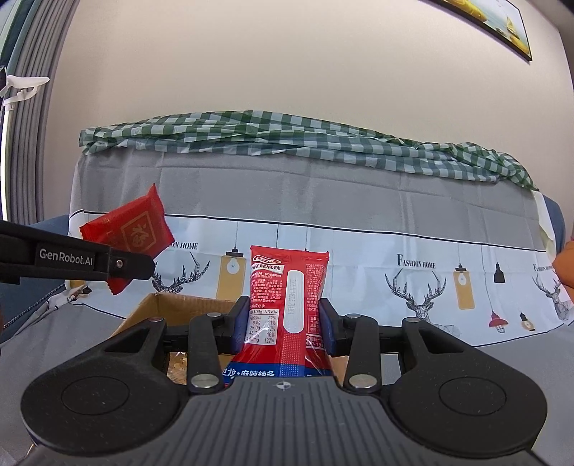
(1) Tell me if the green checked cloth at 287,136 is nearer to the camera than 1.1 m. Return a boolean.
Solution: true
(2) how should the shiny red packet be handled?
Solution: hold it gently so the packet doesn't get crushed or burst open.
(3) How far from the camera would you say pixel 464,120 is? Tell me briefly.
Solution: The depth at pixel 464,120 is 0.80 m.
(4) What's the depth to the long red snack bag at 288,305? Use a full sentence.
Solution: From the viewpoint of this photo, the long red snack bag at 288,305 is 0.13 m away.
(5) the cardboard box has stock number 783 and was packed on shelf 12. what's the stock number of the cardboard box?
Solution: the cardboard box's stock number is 783.
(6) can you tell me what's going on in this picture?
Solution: a black gripper has a shiny red packet between its jaws in front of a cardboard box, with a sofa under a grey, deer-print cover behind.
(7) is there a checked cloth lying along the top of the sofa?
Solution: yes, a green and white checked cloth runs along the top of it.
